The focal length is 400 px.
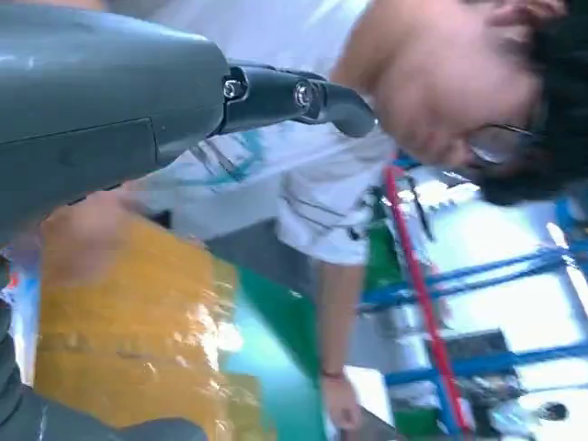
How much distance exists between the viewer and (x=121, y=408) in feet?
1.026

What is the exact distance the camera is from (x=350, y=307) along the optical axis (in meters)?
0.700

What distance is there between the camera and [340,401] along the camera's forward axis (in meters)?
0.709

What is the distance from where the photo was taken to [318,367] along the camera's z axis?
721 millimetres

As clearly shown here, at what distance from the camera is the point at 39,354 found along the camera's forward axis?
268mm
